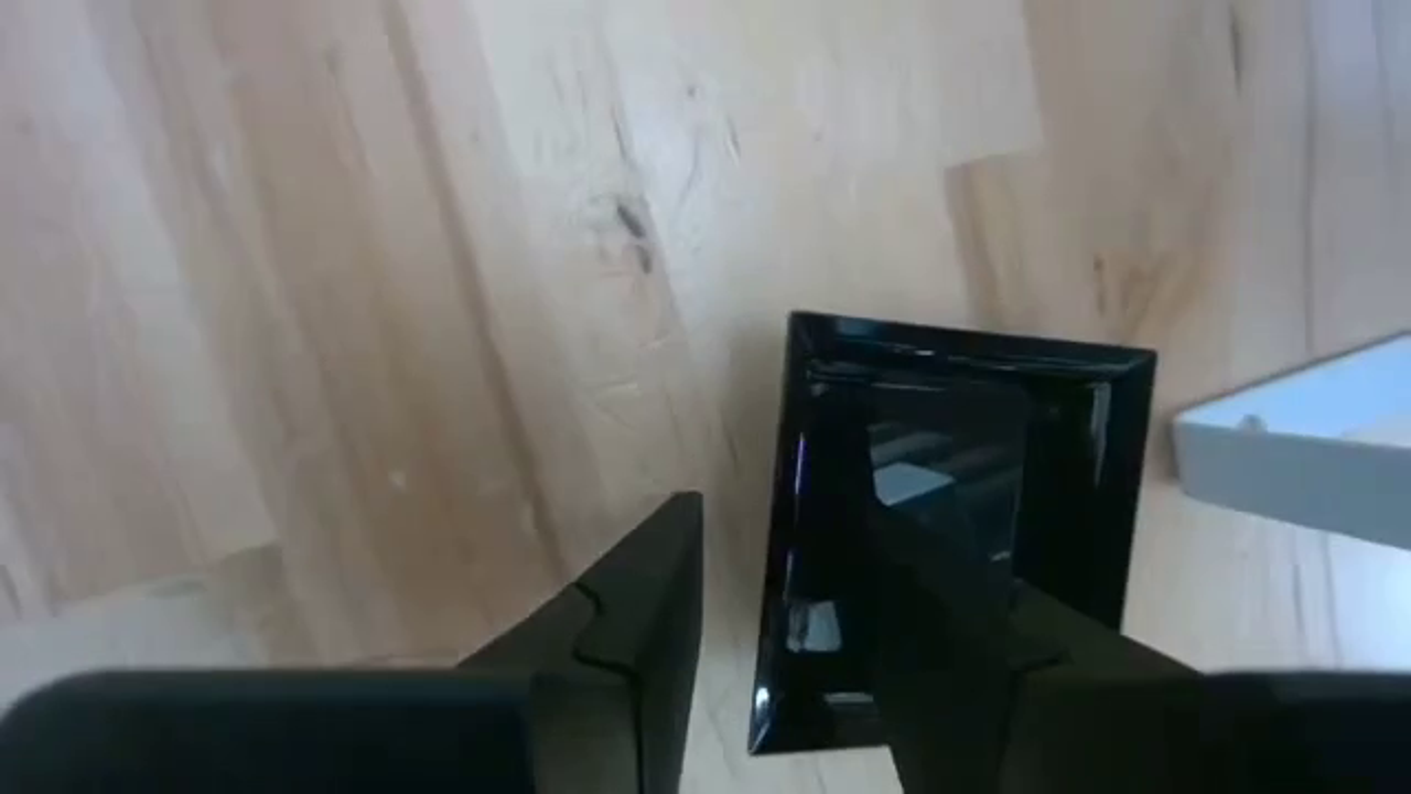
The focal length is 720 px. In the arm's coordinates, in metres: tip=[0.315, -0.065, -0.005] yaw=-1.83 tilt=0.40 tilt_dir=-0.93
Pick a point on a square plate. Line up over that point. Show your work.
Square plate: at (957, 519)
Where the gripper would land: (775, 523)
Gap right in the picture ≈ 0.025 m
Gap up in the picture ≈ 0.002 m
Picture right, in the arm's axes = (cos(yaw), sin(yaw)) = (cos(-1.83), sin(-1.83)) = (-0.256, -0.967)
Picture up, in the arm's axes = (-sin(yaw), cos(yaw)) = (0.967, -0.256)
Move = gap right × picture right + gap up × picture up = 0.025 × (-0.256, -0.967) + 0.002 × (0.967, -0.256) = (-0.004, -0.025) m
Goal = tip + move = (0.315, -0.065) + (-0.004, -0.025) = (0.311, -0.090) m
Length of the move = √((-0.004)² + (-0.025)²) = 0.025 m
Lined up to begin with (within 0.02 m)? 0.025 ≥ 0.02, so no
